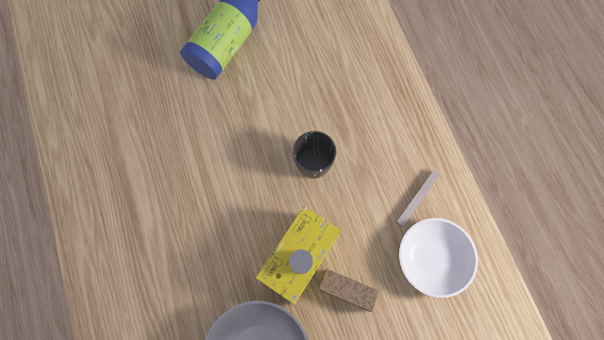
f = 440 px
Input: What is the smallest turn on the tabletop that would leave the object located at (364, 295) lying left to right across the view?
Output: 22°.
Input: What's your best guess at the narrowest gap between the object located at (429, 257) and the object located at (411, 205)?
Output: 12 mm.
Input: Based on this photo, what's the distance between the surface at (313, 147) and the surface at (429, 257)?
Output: 222 mm.
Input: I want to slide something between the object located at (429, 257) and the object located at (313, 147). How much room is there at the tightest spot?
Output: 132 mm.
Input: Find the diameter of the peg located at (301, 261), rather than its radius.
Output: 28 mm.
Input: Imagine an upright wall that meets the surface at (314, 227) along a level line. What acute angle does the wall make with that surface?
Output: 90°.
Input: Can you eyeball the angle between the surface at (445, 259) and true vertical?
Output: 90°.
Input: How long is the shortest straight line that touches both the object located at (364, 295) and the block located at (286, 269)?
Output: 10 mm.
